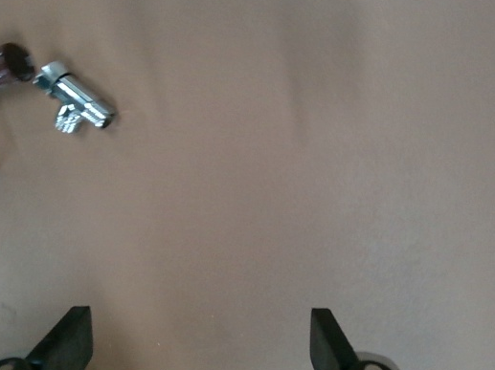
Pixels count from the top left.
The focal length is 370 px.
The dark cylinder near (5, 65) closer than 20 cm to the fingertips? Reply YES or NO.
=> NO
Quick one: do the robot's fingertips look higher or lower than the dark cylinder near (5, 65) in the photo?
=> lower
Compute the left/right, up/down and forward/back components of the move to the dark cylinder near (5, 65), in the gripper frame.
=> left: 15.2 cm, up: 14.4 cm, forward: 12.2 cm
